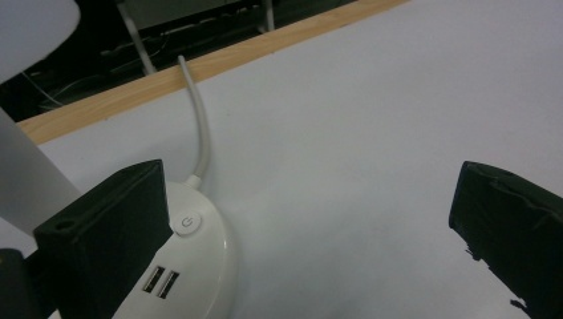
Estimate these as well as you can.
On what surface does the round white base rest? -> The round white base rests on the pale tabletop.
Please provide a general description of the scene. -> The photograph shows a pale tabletop with a white device standing at the left, from which a white cable runs towards the far edge. Two dark gripper fingers enter the view from the left and right sides. The area beyond the table is dark.
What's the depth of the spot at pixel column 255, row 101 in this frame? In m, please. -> 0.291 meters
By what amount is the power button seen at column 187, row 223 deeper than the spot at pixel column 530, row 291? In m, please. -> 0.097 meters
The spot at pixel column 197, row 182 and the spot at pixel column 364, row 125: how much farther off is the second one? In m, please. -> 0.053 meters
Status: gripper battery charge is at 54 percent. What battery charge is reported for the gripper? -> The reported gripper battery charge is 54 percent.
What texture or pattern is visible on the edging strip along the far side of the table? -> The edging strip has a light wood-grain appearance.
